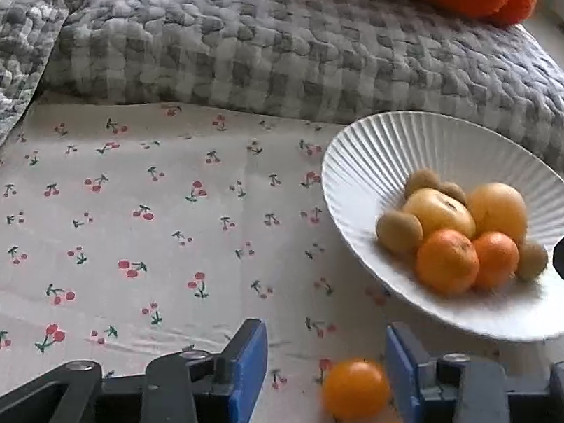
Would the white fluted paper plate seen at x=370, y=160 mostly fit inside a crop of the image's right half?
[1] no
[2] yes
Answer: [2] yes
On which side should I place a label so it stays clear of the white fluted paper plate seen at x=370, y=160, left or right?
[1] right
[2] left
Answer: [2] left
